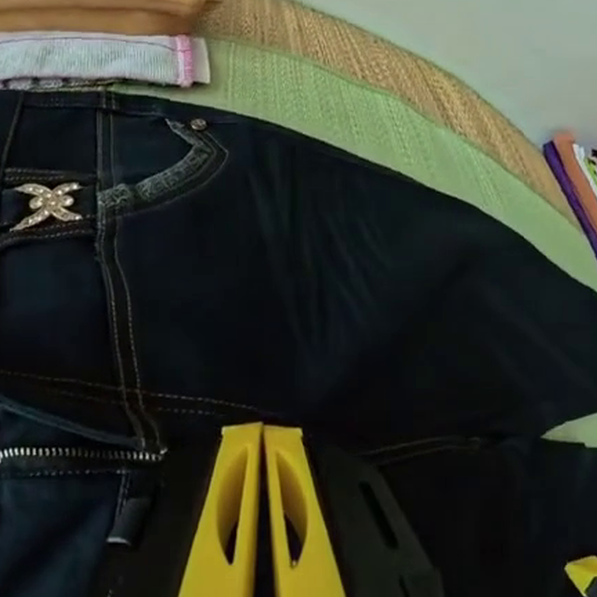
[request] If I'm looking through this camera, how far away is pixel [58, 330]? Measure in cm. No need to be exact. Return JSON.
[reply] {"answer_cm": 19}
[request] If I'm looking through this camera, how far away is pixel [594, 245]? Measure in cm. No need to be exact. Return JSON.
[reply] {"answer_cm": 92}
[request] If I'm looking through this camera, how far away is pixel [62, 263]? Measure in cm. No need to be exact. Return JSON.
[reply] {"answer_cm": 22}
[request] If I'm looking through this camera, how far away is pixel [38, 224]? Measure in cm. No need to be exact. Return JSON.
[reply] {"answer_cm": 22}
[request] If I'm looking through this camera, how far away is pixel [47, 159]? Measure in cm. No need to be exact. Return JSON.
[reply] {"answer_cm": 25}
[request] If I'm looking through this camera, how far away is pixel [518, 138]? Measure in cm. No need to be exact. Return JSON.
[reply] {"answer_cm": 98}
